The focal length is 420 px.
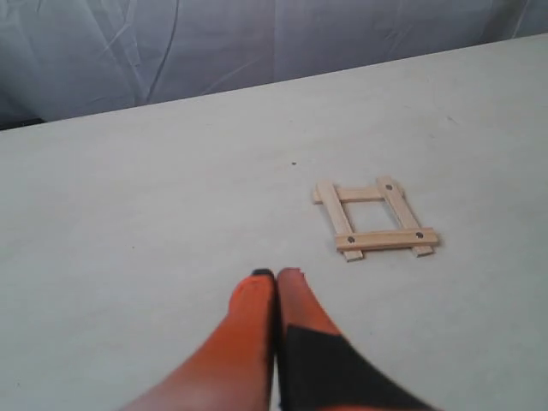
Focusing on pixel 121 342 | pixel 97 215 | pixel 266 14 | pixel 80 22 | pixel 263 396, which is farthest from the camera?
pixel 266 14

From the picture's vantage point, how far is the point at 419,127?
0.625m

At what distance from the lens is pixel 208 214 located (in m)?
0.484

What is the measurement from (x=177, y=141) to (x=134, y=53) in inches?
9.41

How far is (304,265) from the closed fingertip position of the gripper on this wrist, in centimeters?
32.5

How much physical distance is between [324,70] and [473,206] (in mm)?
476

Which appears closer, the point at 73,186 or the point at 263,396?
the point at 263,396

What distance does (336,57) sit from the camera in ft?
2.848

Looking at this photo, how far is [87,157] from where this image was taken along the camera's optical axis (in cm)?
54.5

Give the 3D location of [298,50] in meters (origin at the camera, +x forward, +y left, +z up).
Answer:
(0.824, -0.050, 0.265)

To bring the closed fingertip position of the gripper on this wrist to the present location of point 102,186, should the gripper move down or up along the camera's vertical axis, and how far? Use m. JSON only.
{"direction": "up", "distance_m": 0.032}

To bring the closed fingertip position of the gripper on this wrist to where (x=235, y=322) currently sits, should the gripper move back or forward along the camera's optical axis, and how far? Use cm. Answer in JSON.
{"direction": "back", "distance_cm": 3.4}

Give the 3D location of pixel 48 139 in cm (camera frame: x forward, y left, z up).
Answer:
(56.8, 30.0, 6.4)

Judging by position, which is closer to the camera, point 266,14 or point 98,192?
point 98,192

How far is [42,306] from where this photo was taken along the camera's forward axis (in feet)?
1.293

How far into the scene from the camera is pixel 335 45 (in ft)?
2.776

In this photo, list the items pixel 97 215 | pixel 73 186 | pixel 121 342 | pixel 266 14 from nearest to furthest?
pixel 121 342 → pixel 97 215 → pixel 73 186 → pixel 266 14

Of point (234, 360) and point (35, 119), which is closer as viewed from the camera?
point (234, 360)

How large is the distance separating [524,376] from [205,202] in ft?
1.163

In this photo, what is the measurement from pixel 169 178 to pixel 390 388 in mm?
484

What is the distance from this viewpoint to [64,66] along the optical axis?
699 millimetres

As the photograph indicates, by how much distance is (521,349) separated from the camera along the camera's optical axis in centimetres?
38.3

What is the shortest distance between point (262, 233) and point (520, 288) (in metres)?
0.268

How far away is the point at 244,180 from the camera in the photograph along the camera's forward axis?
527 millimetres

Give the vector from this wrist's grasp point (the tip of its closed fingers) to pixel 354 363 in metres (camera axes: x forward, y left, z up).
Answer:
(-0.047, -0.012, 0.002)

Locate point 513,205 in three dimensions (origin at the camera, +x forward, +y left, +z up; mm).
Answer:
(515, -291, -22)

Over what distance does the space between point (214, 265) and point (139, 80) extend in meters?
0.457
